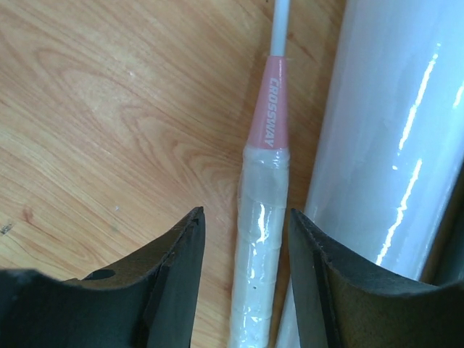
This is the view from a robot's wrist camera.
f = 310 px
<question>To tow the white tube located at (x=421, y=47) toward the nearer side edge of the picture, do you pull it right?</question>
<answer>yes</answer>
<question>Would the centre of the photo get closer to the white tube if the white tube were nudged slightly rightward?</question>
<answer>no</answer>
